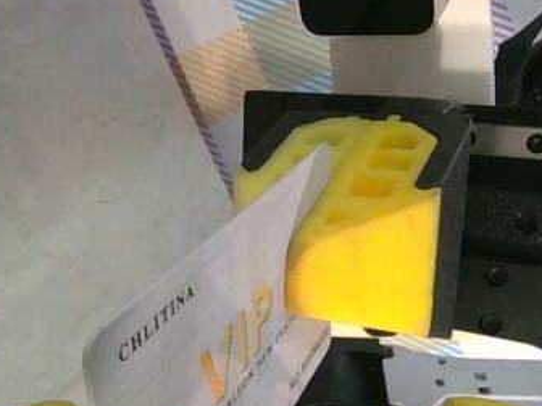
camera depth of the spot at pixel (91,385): 7.4 centimeters
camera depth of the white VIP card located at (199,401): 9.8 centimeters
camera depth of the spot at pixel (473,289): 18.7 centimeters
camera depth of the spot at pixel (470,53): 18.9 centimeters
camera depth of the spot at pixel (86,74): 51.7 centimeters
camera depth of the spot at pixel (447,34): 18.8 centimeters
